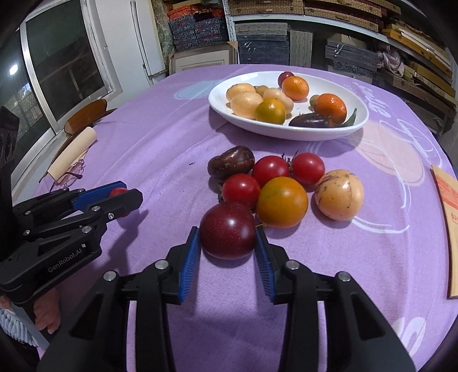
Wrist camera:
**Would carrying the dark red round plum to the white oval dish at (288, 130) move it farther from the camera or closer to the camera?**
farther

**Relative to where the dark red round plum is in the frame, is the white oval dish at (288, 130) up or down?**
up

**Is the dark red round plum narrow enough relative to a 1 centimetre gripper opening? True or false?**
false

